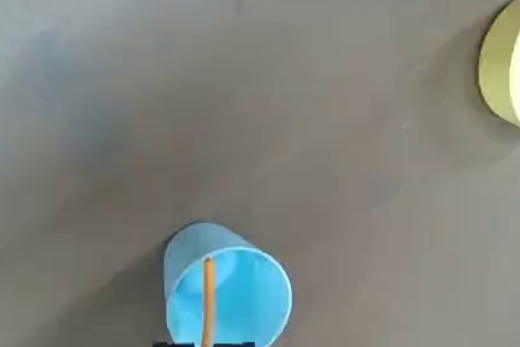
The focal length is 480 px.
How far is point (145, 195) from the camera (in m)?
0.328
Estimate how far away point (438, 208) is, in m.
0.405
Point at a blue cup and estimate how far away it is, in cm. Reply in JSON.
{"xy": [251, 281], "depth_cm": 33.4}
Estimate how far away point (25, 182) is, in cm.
30.3
